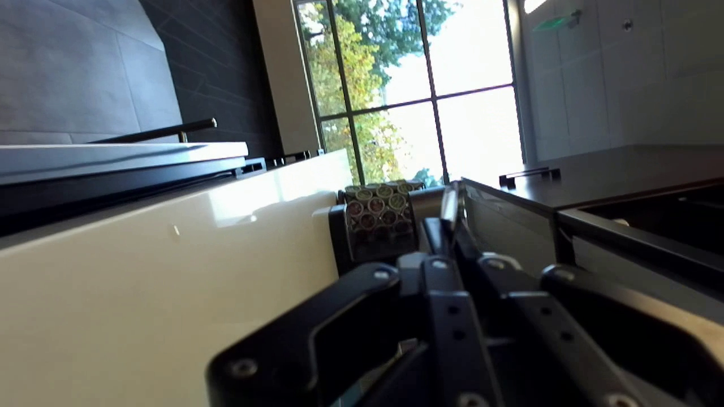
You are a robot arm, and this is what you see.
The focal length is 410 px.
Input: How far into the scene is the silver spoon seen at (451, 200), counting from the camera?
A) 3.9 inches B) 6.2 inches
Output: B
Input: How far into the scene is pixel (539, 84), counting from the camera?
A) 84.3 inches B) 142.8 inches C) 241.8 inches
Output: B
Input: How far into the scene is pixel (31, 304), counting from the camera?
A) 0.6 inches B) 2.7 inches C) 1.3 inches D) 5.4 inches
Output: D
Input: How far into the scene is pixel (625, 78), counting from the camera?
A) 362.7 inches B) 53.0 inches C) 191.0 inches D) 100.6 inches
Output: D
Input: How far into the scene is pixel (176, 277), counting from the camera?
A) 9.2 inches B) 16.2 inches
Output: A
